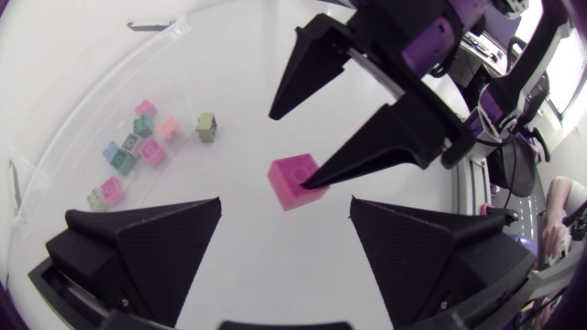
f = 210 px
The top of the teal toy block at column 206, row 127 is 3 centimetres above the table.
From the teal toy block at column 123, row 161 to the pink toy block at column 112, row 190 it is 4 centimetres.
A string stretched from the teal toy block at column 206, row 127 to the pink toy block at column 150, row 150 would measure 9 centimetres.
